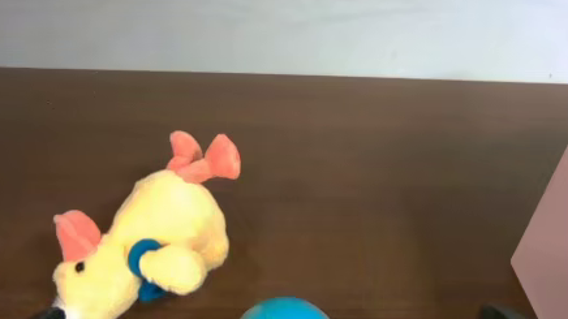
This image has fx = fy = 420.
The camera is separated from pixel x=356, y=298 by 279mm.
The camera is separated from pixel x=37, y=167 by 399mm.
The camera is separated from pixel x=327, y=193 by 375mm.
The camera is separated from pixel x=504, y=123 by 499mm.
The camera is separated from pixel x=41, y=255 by 302mm.
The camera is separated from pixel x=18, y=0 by 567mm.
